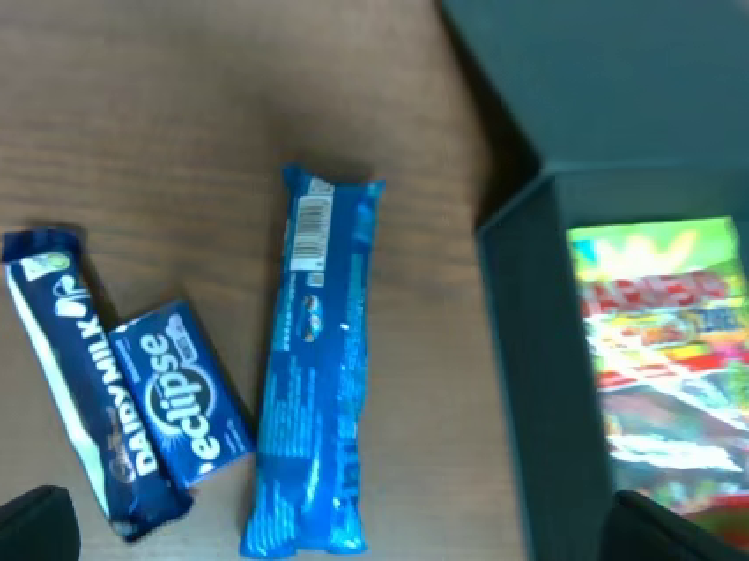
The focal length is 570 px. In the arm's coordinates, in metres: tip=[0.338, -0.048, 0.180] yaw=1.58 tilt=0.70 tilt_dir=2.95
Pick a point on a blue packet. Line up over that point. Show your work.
Blue packet: at (307, 466)
Spot straight below the gripper: (269, 475)
Offset right in the image ≈ 0.016 m
Offset up in the image ≈ 0.004 m
Image right, in the arm's axes = (cos(yaw), sin(yaw)) = (cos(1.58), sin(1.58)) = (-0.009, 1.000)
Image up, in the arm's axes = (-sin(yaw), cos(yaw)) = (-1.000, -0.009)
Move = offset right · image right + offset up · image up = 0.016 · (-0.009, 1.000) + 0.004 · (-1.000, -0.009) = (-0.004, 0.016) m
Target = tip + move = (0.338, -0.048) + (-0.004, 0.016) = (0.334, -0.032) m
Length of the move = √((-0.004)² + 0.016²) = 0.016 m
Already lined up (within 0.02 m)? 0.016 < 0.02, so yes
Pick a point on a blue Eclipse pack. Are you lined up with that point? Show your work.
Blue Eclipse pack: at (185, 399)
Spot straight below the gripper: (269, 475)
Offset right in the image ≈ -0.038 m
Offset up in the image ≈ 0.032 m
Image right, in the arm's axes = (cos(yaw), sin(yaw)) = (cos(1.58), sin(1.58)) = (-0.009, 1.000)
Image up, in the arm's axes = (-sin(yaw), cos(yaw)) = (-1.000, -0.009)
Move = offset right · image right + offset up · image up = -0.038 · (-0.009, 1.000) + 0.032 · (-1.000, -0.009) = (-0.032, -0.038) m
Target = tip + move = (0.338, -0.048) + (-0.032, -0.038) = (0.306, -0.086) m
Length of the move = √((-0.032)² + (-0.038)²) = 0.050 m
Lined up (within 0.02 m)? 0.050 ≥ 0.02, so no
